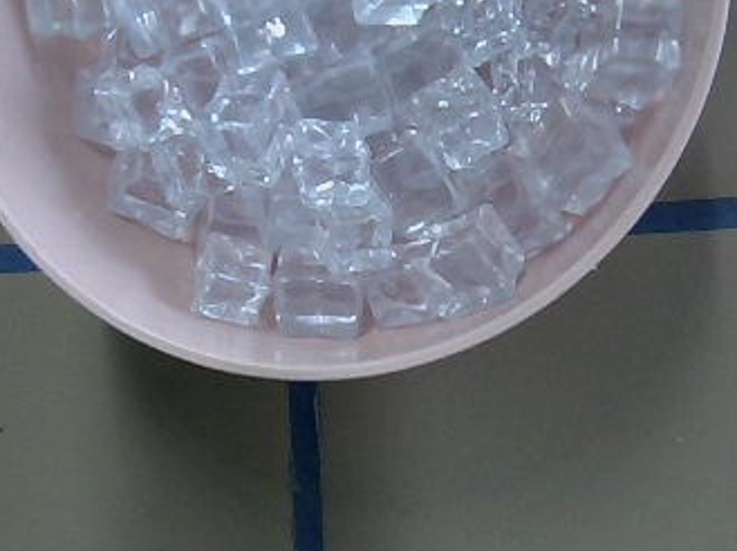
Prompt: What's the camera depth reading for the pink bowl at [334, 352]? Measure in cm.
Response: 28 centimetres.

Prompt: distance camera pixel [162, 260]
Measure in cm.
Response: 31 centimetres.

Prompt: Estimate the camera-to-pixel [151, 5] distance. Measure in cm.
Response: 32 centimetres.

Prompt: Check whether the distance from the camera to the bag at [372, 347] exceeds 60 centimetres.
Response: Not in view.

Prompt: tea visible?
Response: No.

